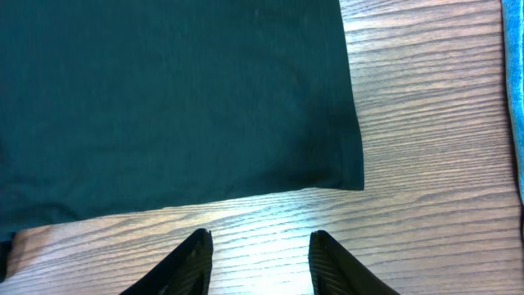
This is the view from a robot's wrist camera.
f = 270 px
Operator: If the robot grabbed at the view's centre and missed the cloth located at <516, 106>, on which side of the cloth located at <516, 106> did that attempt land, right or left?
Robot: Left
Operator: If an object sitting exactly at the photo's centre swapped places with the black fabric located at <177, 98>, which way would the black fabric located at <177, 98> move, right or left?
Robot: Right
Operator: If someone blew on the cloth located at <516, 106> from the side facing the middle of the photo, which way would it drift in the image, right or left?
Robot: Right
